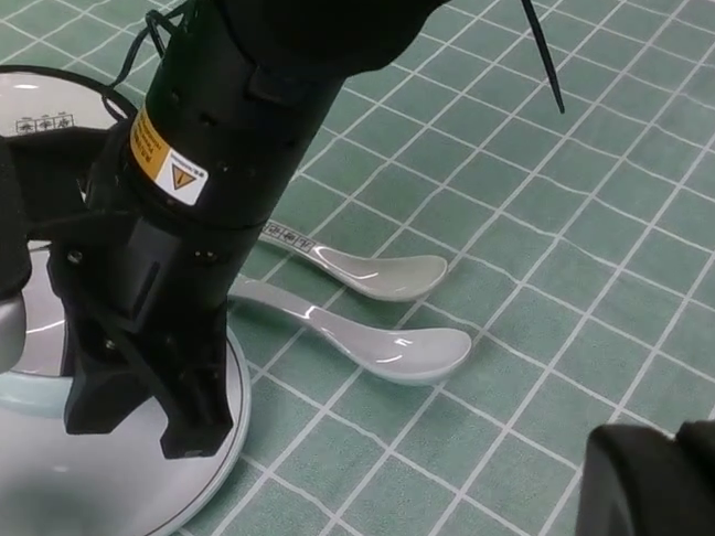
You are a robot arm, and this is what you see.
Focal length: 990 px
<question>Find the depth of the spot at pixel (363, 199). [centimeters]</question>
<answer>around 61.8 cm</answer>
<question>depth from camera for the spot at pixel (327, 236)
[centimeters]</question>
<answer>around 59.2 cm</answer>
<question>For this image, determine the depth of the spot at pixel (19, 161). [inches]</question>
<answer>around 12.9 in</answer>
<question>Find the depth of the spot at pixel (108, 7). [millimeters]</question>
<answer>around 744 mm</answer>
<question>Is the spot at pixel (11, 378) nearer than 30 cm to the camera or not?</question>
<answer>no</answer>
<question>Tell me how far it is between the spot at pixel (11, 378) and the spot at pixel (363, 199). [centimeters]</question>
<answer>around 25.4 cm</answer>
